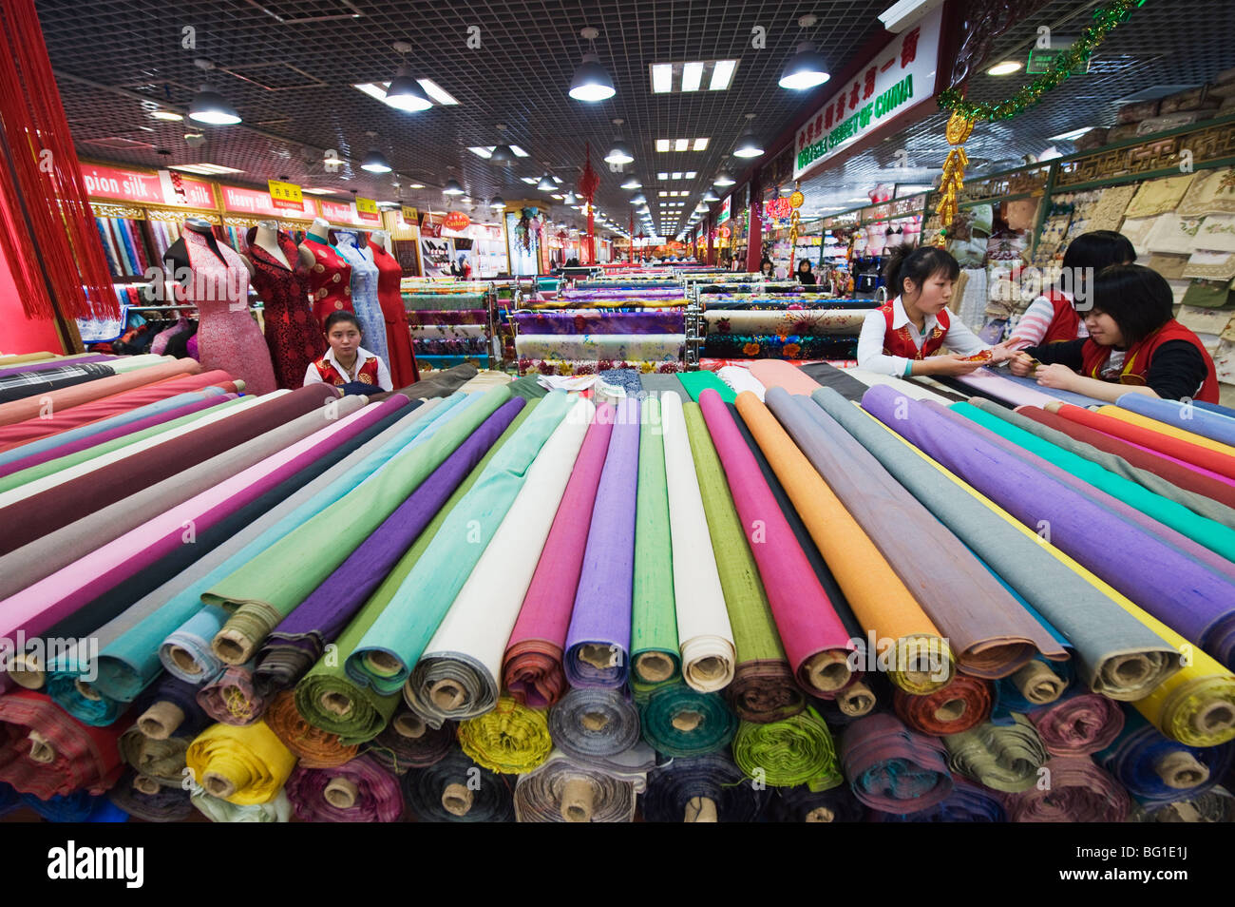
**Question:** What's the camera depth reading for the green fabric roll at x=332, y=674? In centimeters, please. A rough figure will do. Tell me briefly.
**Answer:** Its depth is about 117 centimetres.

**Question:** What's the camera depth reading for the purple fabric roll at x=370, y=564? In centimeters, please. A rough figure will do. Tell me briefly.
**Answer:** Its depth is about 141 centimetres.

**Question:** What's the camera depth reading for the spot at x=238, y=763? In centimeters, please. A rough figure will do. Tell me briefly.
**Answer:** Its depth is about 127 centimetres.

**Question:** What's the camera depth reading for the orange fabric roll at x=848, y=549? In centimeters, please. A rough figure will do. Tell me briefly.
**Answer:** Its depth is about 138 centimetres.

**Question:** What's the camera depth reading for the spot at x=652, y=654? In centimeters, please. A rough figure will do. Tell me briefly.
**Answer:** Its depth is about 120 centimetres.

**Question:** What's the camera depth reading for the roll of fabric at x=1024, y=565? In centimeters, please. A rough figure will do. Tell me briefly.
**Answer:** Its depth is about 129 centimetres.

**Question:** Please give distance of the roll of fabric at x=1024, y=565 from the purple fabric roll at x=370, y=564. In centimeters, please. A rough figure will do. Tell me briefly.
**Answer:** approx 140 centimetres

